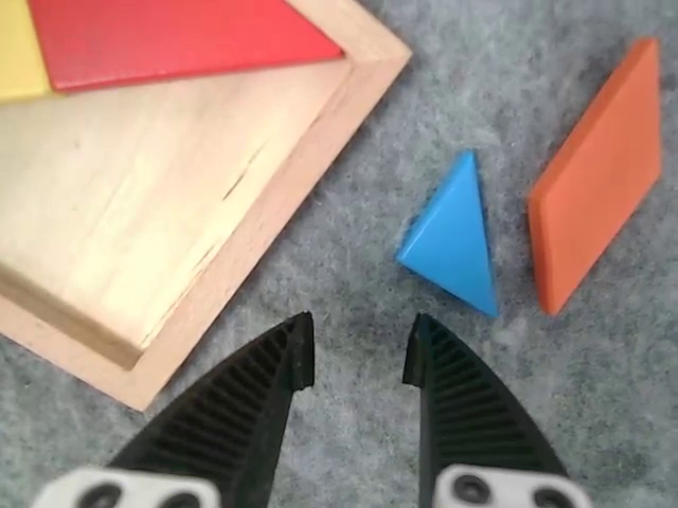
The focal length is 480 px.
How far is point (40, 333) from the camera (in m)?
0.128
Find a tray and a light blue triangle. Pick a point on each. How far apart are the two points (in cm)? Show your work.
Tray: at (160, 191), depth ≈ 12.6 cm
Light blue triangle: at (456, 238), depth ≈ 12.8 cm
Offset in the image plane ≈ 7.9 cm
Depth offset = 12.8 - 12.6 = 0.2 cm
Total distance = √(offset in the image plane² + depth offset²) = √(7.9² + 0.2²) = 7.9 cm
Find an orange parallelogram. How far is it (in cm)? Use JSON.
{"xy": [593, 175], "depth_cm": 12.5}
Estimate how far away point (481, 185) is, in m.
0.130
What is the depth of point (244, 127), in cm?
12.3
